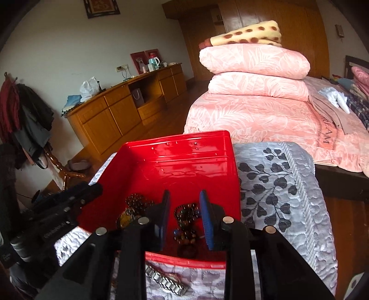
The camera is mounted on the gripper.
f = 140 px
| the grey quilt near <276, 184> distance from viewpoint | 21.2 cm |
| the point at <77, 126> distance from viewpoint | 120.7 cm |
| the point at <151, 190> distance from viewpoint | 27.9 cm |
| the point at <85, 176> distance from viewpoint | 128.4 cm |
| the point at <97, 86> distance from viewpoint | 128.0 cm |
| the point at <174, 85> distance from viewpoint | 231.7 cm |
